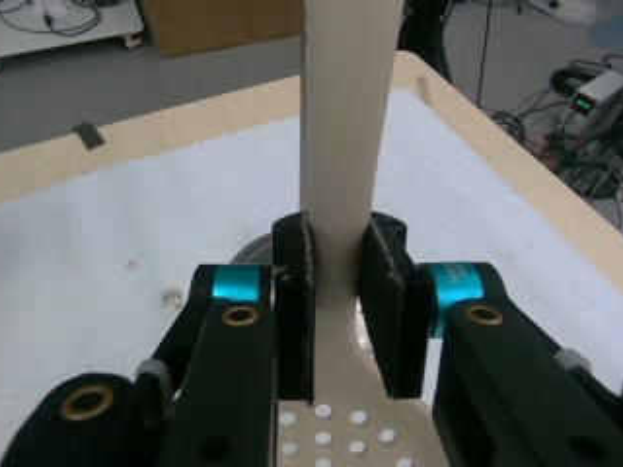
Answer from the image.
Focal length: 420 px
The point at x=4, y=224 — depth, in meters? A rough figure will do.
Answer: ~0.38 m
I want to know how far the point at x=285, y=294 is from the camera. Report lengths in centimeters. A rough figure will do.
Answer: ~8 cm
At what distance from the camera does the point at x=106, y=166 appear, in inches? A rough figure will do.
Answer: ~17 in
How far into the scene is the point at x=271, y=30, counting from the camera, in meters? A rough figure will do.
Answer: ~1.84 m
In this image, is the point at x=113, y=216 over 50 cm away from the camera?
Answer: No
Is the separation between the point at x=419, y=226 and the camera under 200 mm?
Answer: No
